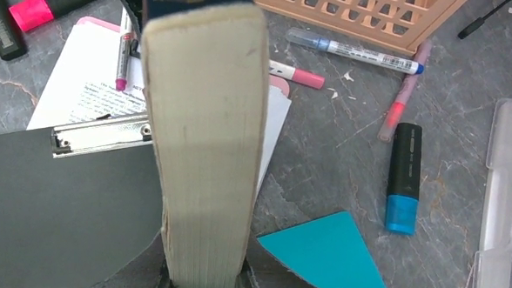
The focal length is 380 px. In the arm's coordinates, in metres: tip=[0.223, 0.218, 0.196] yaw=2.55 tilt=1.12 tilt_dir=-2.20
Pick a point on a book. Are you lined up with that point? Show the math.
Book: pixel (204, 35)
Where the gripper would land if lowered straight down: (207, 222)
Error right in the image ≈ -0.006 m
Error up in the image ≈ 0.011 m
Image right, in the arm's axes = (cos(yaw), sin(yaw)) = (cos(2.55), sin(2.55)) = (-0.830, 0.558)
Image up, in the arm's axes = (-sin(yaw), cos(yaw)) = (-0.558, -0.830)
Move = error right · image right + error up · image up = -0.006 · (-0.830, 0.558) + 0.011 · (-0.558, -0.830) = (-0.001, -0.012) m
Goal = tip + move = (0.223, 0.218) + (-0.001, -0.012) = (0.222, 0.206) m
Length of the move = √((-0.001)² + (-0.012)²) = 0.012 m
Lined up (within 0.02 m)? 0.012 < 0.02, so yes
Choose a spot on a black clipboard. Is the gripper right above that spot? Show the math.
Black clipboard: pixel (73, 197)
Where the gripper would land if lowered straight down: (207, 222)
Error right in the image ≈ -0.105 m
Error up in the image ≈ 0.043 m
Image right, in the arm's axes = (cos(yaw), sin(yaw)) = (cos(2.55), sin(2.55)) = (-0.830, 0.558)
Image up, in the arm's axes = (-sin(yaw), cos(yaw)) = (-0.558, -0.830)
Move = error right · image right + error up · image up = -0.105 · (-0.830, 0.558) + 0.043 · (-0.558, -0.830) = (0.063, -0.094) m
Goal = tip + move = (0.223, 0.218) + (0.063, -0.094) = (0.286, 0.124) m
Length of the move = √(0.063² + (-0.094)²) = 0.113 m
Lined up (within 0.02 m)? 0.113 ≥ 0.02, so no
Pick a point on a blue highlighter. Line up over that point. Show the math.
Blue highlighter: pixel (404, 177)
Where the gripper would land if lowered straight down: (207, 222)
Error right in the image ≈ 0.191 m
Error up in the image ≈ 0.061 m
Image right, in the arm's axes = (cos(yaw), sin(yaw)) = (cos(2.55), sin(2.55)) = (-0.830, 0.558)
Image up, in the arm's axes = (-sin(yaw), cos(yaw)) = (-0.558, -0.830)
Move = error right · image right + error up · image up = 0.191 · (-0.830, 0.558) + 0.061 · (-0.558, -0.830) = (-0.193, 0.056) m
Goal = tip + move = (0.223, 0.218) + (-0.193, 0.056) = (0.030, 0.274) m
Length of the move = √((-0.193)² + 0.056²) = 0.201 m
Already lined up (within 0.02 m)? 0.201 ≥ 0.02, so no
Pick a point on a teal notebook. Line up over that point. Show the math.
Teal notebook: pixel (320, 248)
Where the gripper would land if lowered straight down: (207, 222)
Error right in the image ≈ 0.108 m
Error up in the image ≈ -0.002 m
Image right, in the arm's axes = (cos(yaw), sin(yaw)) = (cos(2.55), sin(2.55)) = (-0.830, 0.558)
Image up, in the arm's axes = (-sin(yaw), cos(yaw)) = (-0.558, -0.830)
Move = error right · image right + error up · image up = 0.108 · (-0.830, 0.558) + (-0.002) · (-0.558, -0.830) = (-0.089, 0.062) m
Goal = tip + move = (0.223, 0.218) + (-0.089, 0.062) = (0.134, 0.280) m
Length of the move = √((-0.089)² + 0.062²) = 0.108 m
Already lined up (within 0.02 m)? 0.108 ≥ 0.02, so no
